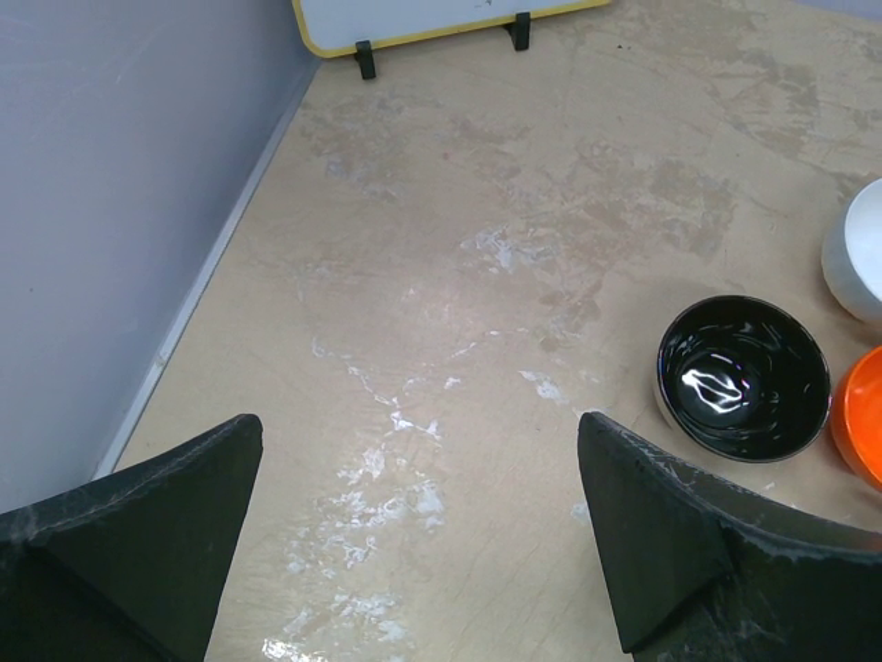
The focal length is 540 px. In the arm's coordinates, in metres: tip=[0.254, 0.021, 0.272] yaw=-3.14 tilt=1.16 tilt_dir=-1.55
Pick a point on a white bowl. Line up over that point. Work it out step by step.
White bowl: pixel (852, 244)
Spot straight below the gripper: (441, 485)
Gap right in the image ≈ 0.285 m
Gap up in the image ≈ 0.154 m
Image right, in the arm's axes = (cos(yaw), sin(yaw)) = (cos(-3.14), sin(-3.14)) = (-1.000, -0.002)
Image up, in the arm's axes = (-sin(yaw), cos(yaw)) = (0.002, -1.000)
Move = gap right × image right + gap up × image up = 0.285 × (-1.000, -0.002) + 0.154 × (0.002, -1.000) = (-0.285, -0.155) m
Goal = tip + move = (0.254, 0.021) + (-0.285, -0.155) = (-0.031, -0.134) m
Distance to move = √((-0.285)² + (-0.155)²) = 0.324 m
Lined up already (within 0.02 m)? 0.324 ≥ 0.02, so no
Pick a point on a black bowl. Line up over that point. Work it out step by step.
Black bowl: pixel (742, 373)
Spot straight below the gripper: (441, 485)
Gap right in the image ≈ 0.218 m
Gap up in the image ≈ 0.076 m
Image right, in the arm's axes = (cos(yaw), sin(yaw)) = (cos(-3.14), sin(-3.14)) = (-1.000, -0.002)
Image up, in the arm's axes = (-sin(yaw), cos(yaw)) = (0.002, -1.000)
Move = gap right × image right + gap up × image up = 0.218 × (-1.000, -0.002) + 0.076 × (0.002, -1.000) = (-0.218, -0.076) m
Goal = tip + move = (0.254, 0.021) + (-0.218, -0.076) = (0.036, -0.055) m
Distance to move = √((-0.218)² + (-0.076)²) = 0.231 m
Lined up already (within 0.02 m)? 0.231 ≥ 0.02, so no
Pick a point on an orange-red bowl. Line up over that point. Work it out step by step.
Orange-red bowl: pixel (856, 421)
Spot straight below the gripper: (441, 485)
Gap right in the image ≈ 0.293 m
Gap up in the image ≈ 0.040 m
Image right, in the arm's axes = (cos(yaw), sin(yaw)) = (cos(-3.14), sin(-3.14)) = (-1.000, -0.002)
Image up, in the arm's axes = (-sin(yaw), cos(yaw)) = (0.002, -1.000)
Move = gap right × image right + gap up × image up = 0.293 × (-1.000, -0.002) + 0.040 × (0.002, -1.000) = (-0.293, -0.041) m
Goal = tip + move = (0.254, 0.021) + (-0.293, -0.041) = (-0.039, -0.020) m
Distance to move = √((-0.293)² + (-0.041)²) = 0.296 m
Lined up already (within 0.02 m)? 0.296 ≥ 0.02, so no
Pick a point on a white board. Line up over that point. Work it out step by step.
White board: pixel (335, 26)
Spot straight below the gripper: (441, 485)
Gap right in the image ≈ -0.092 m
Gap up in the image ≈ 0.377 m
Image right, in the arm's axes = (cos(yaw), sin(yaw)) = (cos(-3.14), sin(-3.14)) = (-1.000, -0.002)
Image up, in the arm's axes = (-sin(yaw), cos(yaw)) = (0.002, -1.000)
Move = gap right × image right + gap up × image up = -0.092 × (-1.000, -0.002) + 0.377 × (0.002, -1.000) = (0.093, -0.377) m
Goal = tip + move = (0.254, 0.021) + (0.093, -0.377) = (0.347, -0.356) m
Distance to move = √(0.093² + (-0.377)²) = 0.388 m
Lined up already (within 0.02 m)? 0.388 ≥ 0.02, so no
